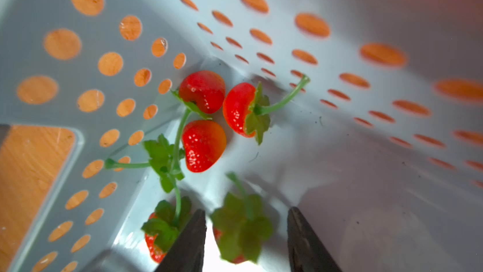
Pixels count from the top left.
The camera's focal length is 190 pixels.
**Along the gripper's pointing direction, how far is the fingertip plane from the red strawberry seen at (x=204, y=137)?**
0.022m.

**Tell me whether the hand should shift up or down, as the wrist camera sees it, to point at the red strawberry seen at (x=204, y=137).**
Up, as the camera sees it.

**How much reach is still needed along the approach axis to get level with the plastic basket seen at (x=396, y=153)?**
0.013m along the approach axis.

**Before approaching the plastic basket, how far must I move horizontally and vertically to be lined up?**
0.071m to the right and 0.028m up, then it's aligned.

**how far left or right do the fingers have to go to be in line with the red strawberry seen at (x=204, y=137)**
0.023m to the left, more or less.

